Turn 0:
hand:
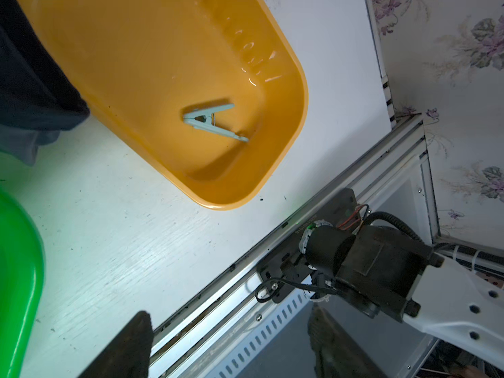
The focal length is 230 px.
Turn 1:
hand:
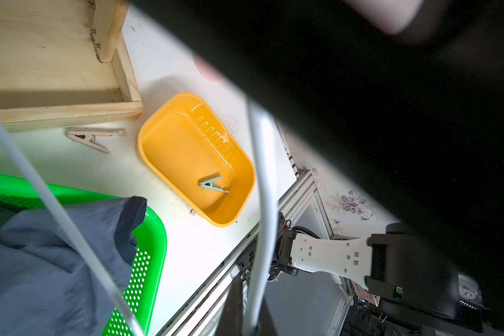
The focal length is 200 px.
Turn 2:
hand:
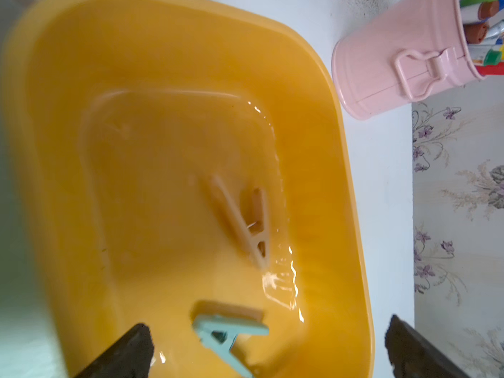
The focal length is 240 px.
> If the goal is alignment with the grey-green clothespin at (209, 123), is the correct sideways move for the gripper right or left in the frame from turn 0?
left
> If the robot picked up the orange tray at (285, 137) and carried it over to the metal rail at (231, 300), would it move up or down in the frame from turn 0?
down
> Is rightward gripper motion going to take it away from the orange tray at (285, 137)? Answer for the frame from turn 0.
nope
